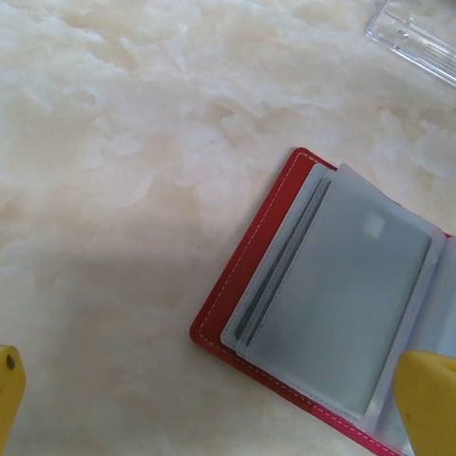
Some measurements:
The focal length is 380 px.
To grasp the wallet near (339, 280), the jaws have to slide right.
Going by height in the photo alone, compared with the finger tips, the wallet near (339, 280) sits higher.
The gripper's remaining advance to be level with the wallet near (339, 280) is 7.2 centimetres.
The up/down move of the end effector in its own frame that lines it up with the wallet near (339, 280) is 2.2 centimetres down.
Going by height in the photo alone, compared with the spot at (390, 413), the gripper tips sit higher.
